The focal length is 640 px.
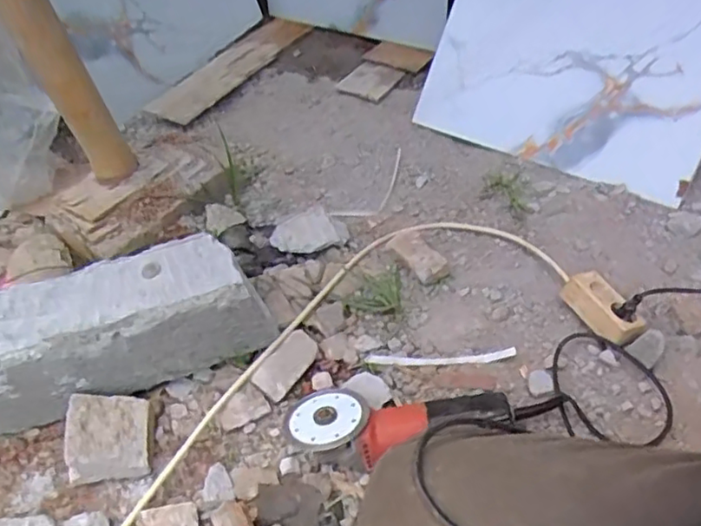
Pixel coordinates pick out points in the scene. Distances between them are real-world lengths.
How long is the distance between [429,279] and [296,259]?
22.1cm

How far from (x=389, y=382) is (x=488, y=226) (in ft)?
1.159

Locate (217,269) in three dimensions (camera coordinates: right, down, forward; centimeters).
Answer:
(-17.1, 0.8, 82.4)

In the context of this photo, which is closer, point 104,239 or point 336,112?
point 104,239

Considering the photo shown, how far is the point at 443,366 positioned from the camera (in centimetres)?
90.4

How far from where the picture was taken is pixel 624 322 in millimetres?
874

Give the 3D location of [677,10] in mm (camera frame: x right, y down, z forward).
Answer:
(542, -418, 1068)

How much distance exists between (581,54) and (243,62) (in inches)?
29.68

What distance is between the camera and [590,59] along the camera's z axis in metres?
1.133

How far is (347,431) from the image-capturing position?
0.769 metres

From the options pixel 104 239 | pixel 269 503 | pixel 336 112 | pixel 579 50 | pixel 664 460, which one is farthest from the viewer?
pixel 336 112

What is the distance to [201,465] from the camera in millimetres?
847

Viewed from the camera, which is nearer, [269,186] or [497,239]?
[497,239]

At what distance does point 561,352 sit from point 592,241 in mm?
231

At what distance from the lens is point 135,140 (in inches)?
50.62

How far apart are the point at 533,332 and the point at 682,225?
0.323 metres

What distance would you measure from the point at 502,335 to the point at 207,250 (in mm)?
435

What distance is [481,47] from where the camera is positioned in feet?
4.132

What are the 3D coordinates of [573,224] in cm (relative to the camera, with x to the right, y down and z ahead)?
(36.6, -6.4, 105.8)

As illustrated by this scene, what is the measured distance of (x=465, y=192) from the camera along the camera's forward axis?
1.156 m

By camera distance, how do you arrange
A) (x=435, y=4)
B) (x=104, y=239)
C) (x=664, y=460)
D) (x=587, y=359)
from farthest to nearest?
(x=435, y=4), (x=104, y=239), (x=587, y=359), (x=664, y=460)

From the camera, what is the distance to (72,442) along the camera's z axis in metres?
0.784
